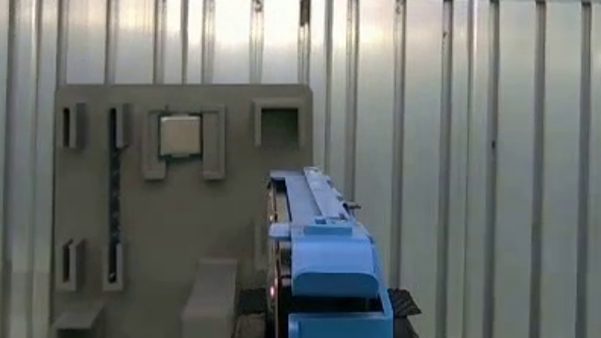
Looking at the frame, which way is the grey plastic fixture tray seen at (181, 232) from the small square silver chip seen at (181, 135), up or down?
Down.
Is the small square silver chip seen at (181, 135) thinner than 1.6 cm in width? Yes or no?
No.
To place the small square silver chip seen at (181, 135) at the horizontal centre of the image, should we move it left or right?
Right.
